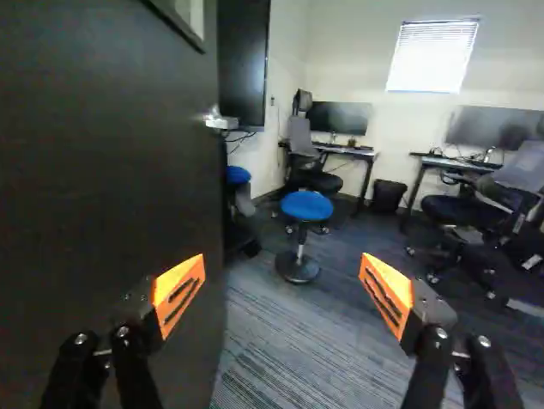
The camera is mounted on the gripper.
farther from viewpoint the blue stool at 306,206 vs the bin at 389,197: The bin
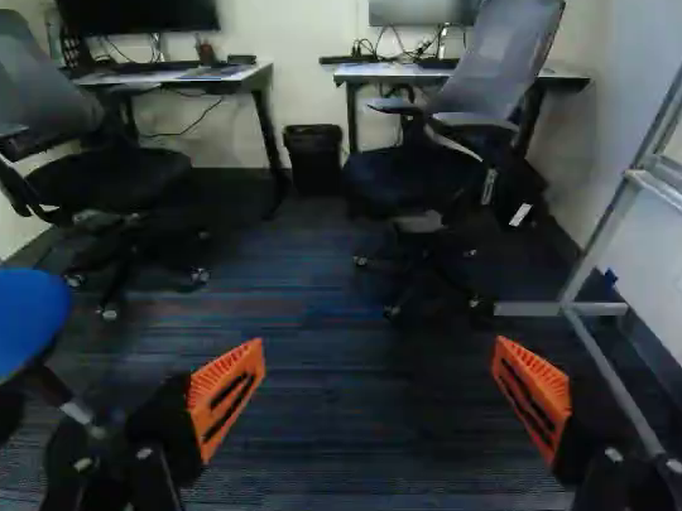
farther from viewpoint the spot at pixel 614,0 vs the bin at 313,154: The bin at 313,154
